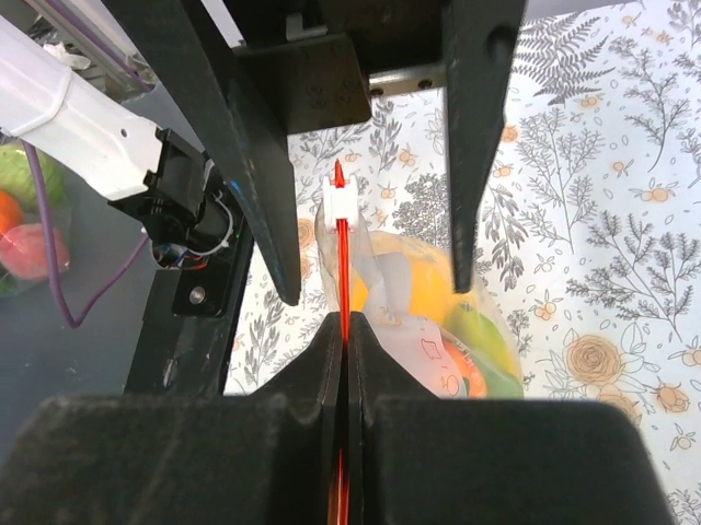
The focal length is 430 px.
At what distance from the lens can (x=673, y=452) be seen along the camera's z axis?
301 millimetres

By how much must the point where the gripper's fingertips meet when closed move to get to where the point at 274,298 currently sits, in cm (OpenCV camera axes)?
(-7.9, 1.3, 30.6)

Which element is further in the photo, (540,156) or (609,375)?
(540,156)

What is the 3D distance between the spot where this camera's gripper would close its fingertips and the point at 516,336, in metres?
0.26

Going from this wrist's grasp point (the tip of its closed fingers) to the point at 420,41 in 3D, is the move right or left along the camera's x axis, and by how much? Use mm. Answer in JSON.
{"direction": "right", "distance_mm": 25}

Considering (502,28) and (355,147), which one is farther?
(355,147)

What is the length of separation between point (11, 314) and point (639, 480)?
0.74 m

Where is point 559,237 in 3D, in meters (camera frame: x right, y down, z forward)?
(0.186, -0.026, 0.381)

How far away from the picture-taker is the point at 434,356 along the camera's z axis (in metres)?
0.18

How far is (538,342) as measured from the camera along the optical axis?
356 mm

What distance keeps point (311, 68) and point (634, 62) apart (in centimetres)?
41.8

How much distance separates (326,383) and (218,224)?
0.41 meters

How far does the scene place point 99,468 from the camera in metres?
0.03

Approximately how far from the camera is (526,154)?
421mm

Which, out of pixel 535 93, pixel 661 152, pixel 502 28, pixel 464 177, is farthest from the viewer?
pixel 535 93

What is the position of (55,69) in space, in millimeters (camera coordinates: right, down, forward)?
(-206, -138, 296)

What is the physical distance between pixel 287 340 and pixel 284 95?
303 mm

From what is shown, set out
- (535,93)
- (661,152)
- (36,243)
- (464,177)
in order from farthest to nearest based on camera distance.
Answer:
1. (36,243)
2. (535,93)
3. (661,152)
4. (464,177)

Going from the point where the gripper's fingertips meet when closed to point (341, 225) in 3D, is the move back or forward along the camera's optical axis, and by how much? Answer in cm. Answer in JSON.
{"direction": "back", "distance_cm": 2.5}

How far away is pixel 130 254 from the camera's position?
0.55 metres

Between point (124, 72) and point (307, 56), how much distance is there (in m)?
0.66

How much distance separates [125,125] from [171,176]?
0.182 feet

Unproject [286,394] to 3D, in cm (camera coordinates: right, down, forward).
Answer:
(-1.2, 2.3, 7.9)

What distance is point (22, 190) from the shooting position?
55.8 centimetres

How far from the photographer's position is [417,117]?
1.574ft

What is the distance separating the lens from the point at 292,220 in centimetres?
17.2

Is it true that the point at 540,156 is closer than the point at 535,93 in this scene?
Yes
